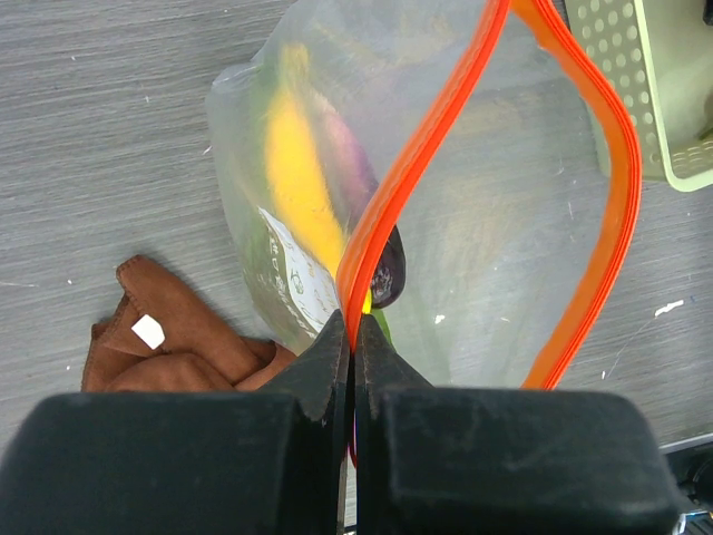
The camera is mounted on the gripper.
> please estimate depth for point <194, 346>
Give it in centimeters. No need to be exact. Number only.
35
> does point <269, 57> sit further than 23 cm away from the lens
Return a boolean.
true
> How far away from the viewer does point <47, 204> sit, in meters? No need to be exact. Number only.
0.33
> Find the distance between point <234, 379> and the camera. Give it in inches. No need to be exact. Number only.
14
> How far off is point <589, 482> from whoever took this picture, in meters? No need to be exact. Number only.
0.03
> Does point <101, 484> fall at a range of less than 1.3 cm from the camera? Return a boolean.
false
